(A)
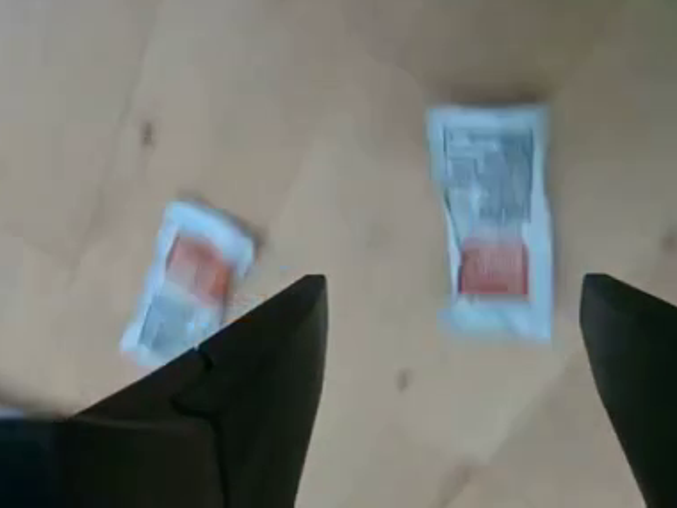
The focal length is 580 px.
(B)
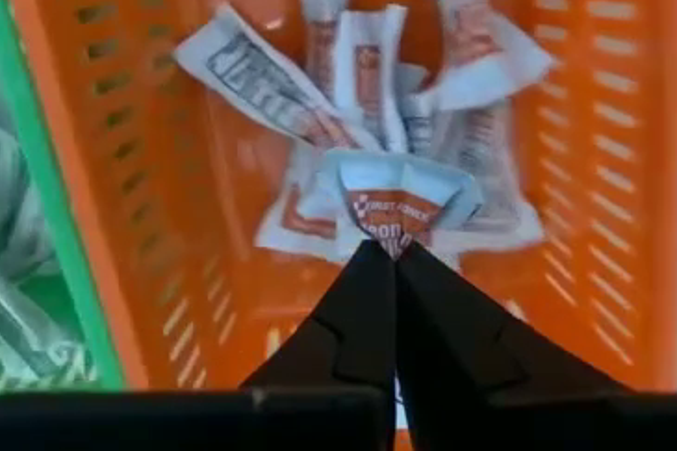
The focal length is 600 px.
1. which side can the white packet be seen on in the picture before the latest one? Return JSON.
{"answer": "right"}
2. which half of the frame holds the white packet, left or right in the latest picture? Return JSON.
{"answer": "left"}
